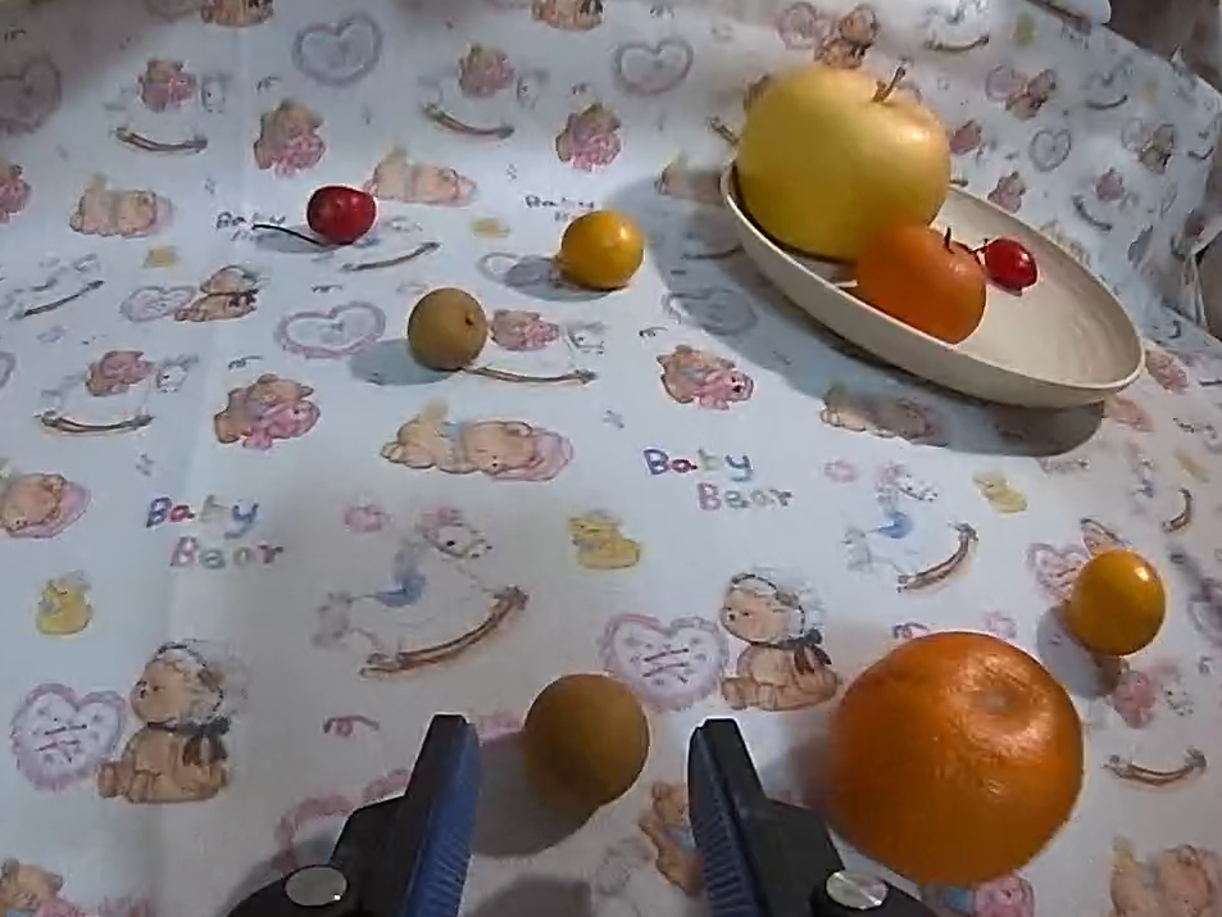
In which direction, rightward or leftward from the camera, would a sideways sweep of the cherry seen at (339,209) bring it into contact with the small yellow-orange fruit seen at (1114,600)? Answer: rightward
Drawing a vertical line through the cherry seen at (339,209), how many of the small brown fruit seen at (586,739) and the cherry seen at (339,209) lie strictly to its left in the picture: one or none? Answer: none
Which of the small yellow-orange fruit seen at (1114,600) or the yellow fruit seen at (602,248) could the wrist camera touch with a shorter straight move? Answer: the small yellow-orange fruit
Which side of the small yellow-orange fruit seen at (1114,600), right or left as the camera sees it, would you poke so that it slides farther from the small brown fruit seen at (586,739)? Answer: left
